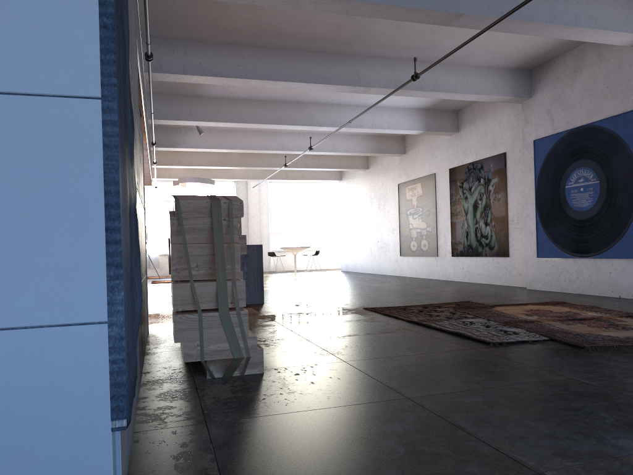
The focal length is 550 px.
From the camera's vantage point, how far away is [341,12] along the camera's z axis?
19.9 feet

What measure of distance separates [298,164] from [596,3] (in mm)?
11620

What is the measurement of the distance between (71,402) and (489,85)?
30.5 ft

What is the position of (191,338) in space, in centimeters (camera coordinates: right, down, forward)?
(-93, 56, 344)

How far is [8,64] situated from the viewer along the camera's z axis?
1635 millimetres

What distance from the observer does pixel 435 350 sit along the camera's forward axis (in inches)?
174

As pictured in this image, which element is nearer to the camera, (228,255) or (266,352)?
(228,255)

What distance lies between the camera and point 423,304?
7.92m

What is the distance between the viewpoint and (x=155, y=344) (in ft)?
16.9

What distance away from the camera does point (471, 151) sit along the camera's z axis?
40.2 feet

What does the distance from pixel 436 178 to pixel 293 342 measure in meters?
9.63

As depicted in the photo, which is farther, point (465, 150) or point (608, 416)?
point (465, 150)

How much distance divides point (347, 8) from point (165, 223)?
1724cm

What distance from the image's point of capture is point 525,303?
7608mm

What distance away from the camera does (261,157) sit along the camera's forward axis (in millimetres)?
17117

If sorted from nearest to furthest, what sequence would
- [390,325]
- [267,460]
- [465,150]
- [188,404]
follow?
[267,460], [188,404], [390,325], [465,150]

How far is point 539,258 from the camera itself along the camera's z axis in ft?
32.1

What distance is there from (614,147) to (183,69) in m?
6.46

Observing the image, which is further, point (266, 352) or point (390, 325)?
point (390, 325)

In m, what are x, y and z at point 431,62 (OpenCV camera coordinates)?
(1.55, -3.17, 9.28)

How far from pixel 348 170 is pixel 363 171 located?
0.67 meters

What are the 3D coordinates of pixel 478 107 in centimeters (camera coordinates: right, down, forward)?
(302, -308, 1191)

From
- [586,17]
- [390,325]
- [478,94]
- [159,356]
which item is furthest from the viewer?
[478,94]
